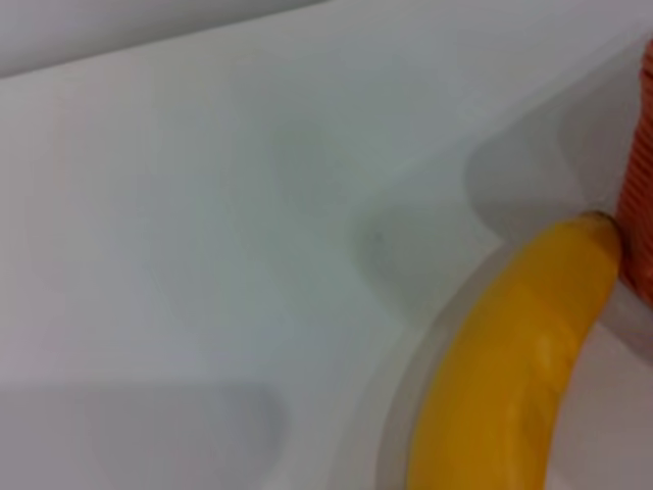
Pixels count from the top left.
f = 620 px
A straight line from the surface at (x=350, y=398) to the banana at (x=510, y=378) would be 59 mm long.
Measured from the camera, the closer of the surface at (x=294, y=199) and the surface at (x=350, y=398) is the surface at (x=350, y=398).
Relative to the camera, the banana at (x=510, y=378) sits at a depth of 198 mm.
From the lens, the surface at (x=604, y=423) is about 235 mm away.
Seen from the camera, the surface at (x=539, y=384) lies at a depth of 200 mm.
